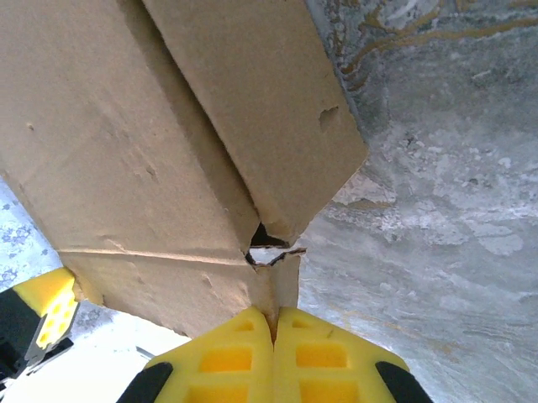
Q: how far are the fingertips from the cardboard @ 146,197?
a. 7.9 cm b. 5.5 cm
b
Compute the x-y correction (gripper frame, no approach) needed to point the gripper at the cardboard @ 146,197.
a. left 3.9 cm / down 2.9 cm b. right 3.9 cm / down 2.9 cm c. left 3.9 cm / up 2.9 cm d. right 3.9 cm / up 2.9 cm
c
